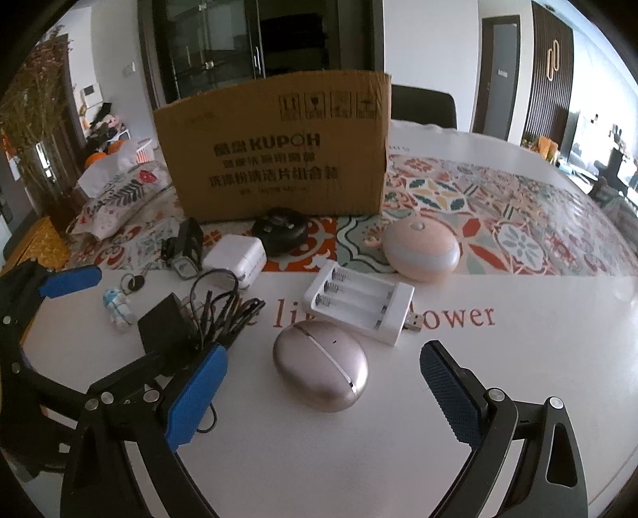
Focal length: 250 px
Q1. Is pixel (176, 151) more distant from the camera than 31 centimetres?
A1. No.

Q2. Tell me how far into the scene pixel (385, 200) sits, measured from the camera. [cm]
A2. Maybe 28.6 centimetres.

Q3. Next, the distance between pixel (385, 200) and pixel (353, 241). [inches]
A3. About 3.5 inches, straight-line.

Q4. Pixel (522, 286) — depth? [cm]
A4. Depth: 18.6 centimetres.

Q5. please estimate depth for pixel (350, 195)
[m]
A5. The depth is 0.235 metres.

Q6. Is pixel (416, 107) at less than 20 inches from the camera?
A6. No.

